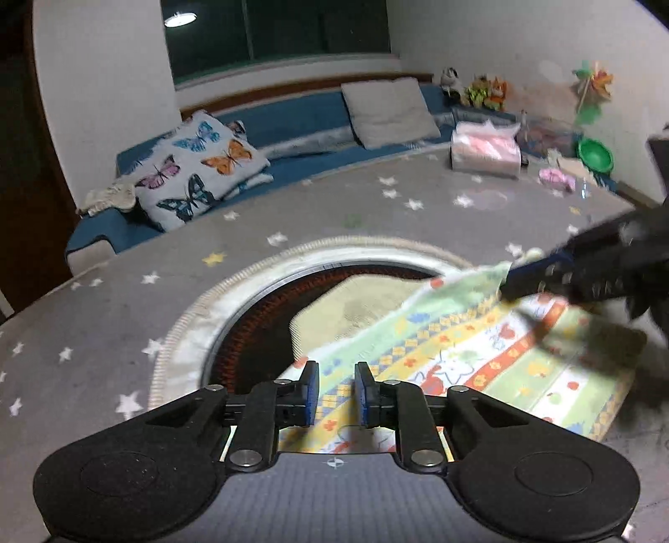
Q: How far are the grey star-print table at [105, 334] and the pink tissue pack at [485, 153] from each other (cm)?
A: 60.8
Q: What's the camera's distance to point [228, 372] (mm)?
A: 224
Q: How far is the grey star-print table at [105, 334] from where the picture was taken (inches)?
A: 10.6
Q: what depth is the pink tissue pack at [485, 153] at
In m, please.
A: 0.448
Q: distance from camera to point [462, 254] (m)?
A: 0.308
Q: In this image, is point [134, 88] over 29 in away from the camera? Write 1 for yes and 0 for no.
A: 1
